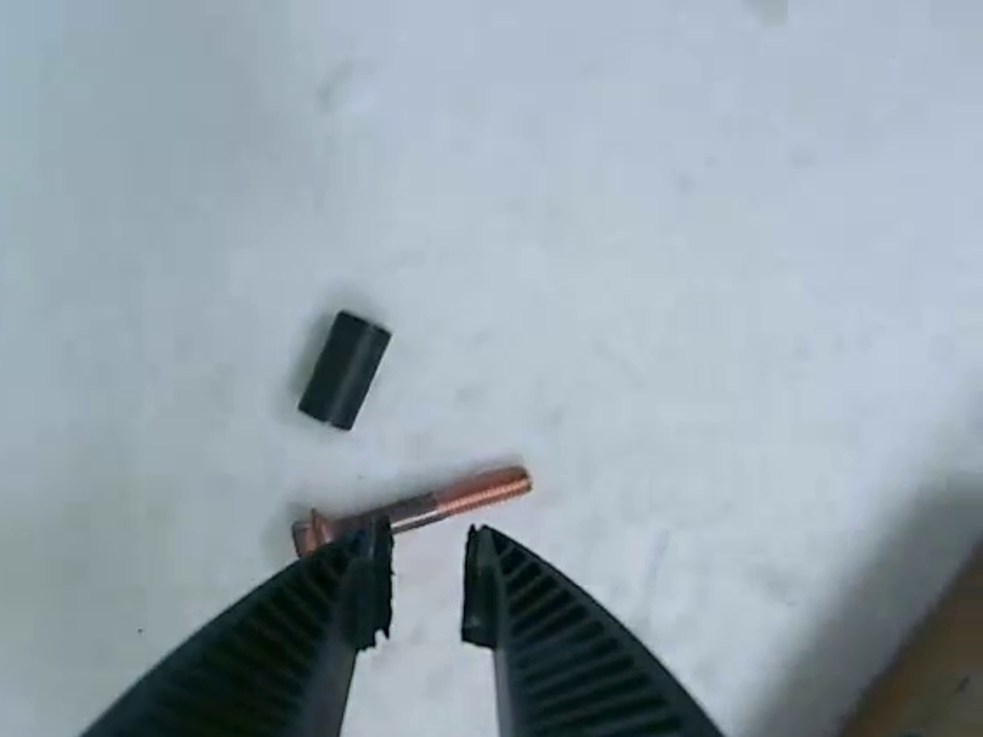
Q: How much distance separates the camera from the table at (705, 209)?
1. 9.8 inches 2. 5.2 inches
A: 1. 9.8 inches
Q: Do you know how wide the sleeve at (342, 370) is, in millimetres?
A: 18 millimetres.
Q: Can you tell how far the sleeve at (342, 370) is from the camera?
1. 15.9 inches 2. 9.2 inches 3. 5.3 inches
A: 2. 9.2 inches
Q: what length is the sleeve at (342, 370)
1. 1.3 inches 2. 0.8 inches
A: 1. 1.3 inches
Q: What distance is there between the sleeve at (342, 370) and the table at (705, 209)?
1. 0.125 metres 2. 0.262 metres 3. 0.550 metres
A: 1. 0.125 metres
